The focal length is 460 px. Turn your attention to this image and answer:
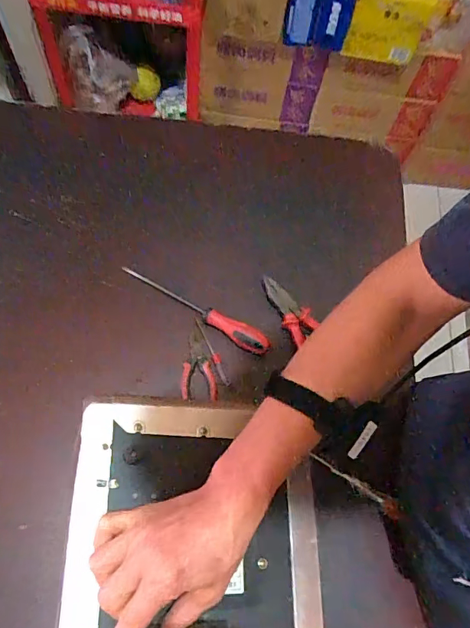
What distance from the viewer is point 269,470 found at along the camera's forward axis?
38.1 centimetres

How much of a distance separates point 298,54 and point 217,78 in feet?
0.759

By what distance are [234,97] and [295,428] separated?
1.296 m

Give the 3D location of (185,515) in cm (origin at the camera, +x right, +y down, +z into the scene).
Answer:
(-4.1, 16.6, 36.5)

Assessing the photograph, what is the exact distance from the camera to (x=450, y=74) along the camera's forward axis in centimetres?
139.4

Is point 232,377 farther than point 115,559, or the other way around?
point 232,377

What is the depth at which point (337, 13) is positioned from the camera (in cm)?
123.2

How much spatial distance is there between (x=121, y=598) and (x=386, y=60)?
1.383 meters

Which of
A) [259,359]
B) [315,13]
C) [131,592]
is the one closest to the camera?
[131,592]

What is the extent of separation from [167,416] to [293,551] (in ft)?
0.590

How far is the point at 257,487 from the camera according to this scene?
0.377 metres

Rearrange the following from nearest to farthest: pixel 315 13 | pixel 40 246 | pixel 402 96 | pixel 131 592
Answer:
pixel 131 592
pixel 40 246
pixel 315 13
pixel 402 96

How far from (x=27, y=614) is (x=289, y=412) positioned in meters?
0.431

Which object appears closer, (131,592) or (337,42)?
(131,592)

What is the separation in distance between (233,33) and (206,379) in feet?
3.601

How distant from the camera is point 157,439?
437 millimetres

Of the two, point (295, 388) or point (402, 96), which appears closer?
point (295, 388)

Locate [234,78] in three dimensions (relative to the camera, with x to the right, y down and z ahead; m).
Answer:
(-0.004, -0.664, 1.380)

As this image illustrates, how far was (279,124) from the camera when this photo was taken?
153.0 cm

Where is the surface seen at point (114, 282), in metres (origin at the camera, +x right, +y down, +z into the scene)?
(-0.168, -0.041, 0.638)

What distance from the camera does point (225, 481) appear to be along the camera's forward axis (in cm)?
37.8

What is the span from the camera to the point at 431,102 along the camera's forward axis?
1.436 m

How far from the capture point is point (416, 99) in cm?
141.0
